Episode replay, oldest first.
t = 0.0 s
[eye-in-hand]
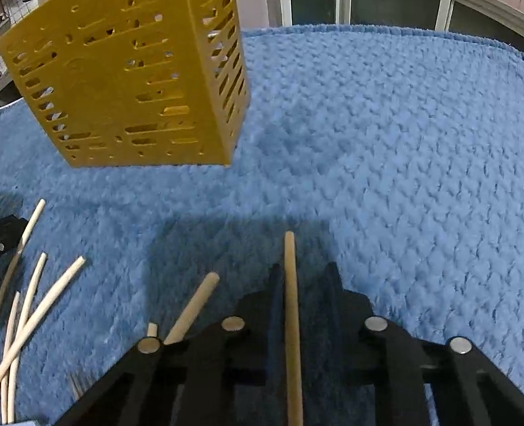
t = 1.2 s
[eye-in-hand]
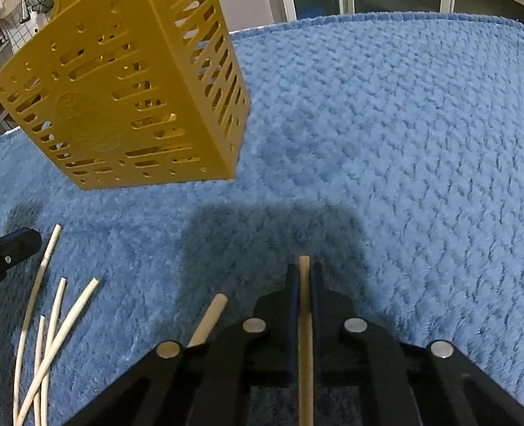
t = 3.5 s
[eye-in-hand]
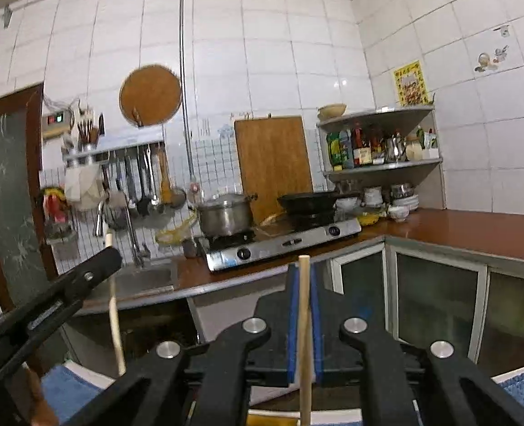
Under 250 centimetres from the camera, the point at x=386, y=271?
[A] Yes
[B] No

[A] Yes

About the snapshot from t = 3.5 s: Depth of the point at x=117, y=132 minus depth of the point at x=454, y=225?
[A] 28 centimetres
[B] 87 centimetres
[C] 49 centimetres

[A] 28 centimetres

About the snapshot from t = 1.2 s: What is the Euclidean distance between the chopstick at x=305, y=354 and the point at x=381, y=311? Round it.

4 centimetres.

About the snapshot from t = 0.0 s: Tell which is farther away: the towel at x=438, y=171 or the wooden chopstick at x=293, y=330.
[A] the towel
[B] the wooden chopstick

[A] the towel

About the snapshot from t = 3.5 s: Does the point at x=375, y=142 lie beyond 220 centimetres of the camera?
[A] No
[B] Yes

[A] No

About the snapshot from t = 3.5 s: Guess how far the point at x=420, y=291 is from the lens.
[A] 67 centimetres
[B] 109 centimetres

[B] 109 centimetres

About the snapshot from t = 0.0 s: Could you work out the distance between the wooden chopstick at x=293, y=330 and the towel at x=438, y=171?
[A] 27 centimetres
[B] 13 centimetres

[B] 13 centimetres

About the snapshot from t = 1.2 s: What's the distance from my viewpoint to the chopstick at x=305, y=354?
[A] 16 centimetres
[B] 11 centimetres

[B] 11 centimetres

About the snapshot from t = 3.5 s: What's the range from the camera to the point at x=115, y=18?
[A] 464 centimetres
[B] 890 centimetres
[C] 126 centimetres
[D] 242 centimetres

[C] 126 centimetres

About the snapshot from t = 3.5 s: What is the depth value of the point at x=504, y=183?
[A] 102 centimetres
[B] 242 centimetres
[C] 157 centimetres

[A] 102 centimetres

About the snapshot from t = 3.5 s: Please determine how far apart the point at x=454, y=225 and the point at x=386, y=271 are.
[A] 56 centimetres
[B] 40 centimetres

[B] 40 centimetres

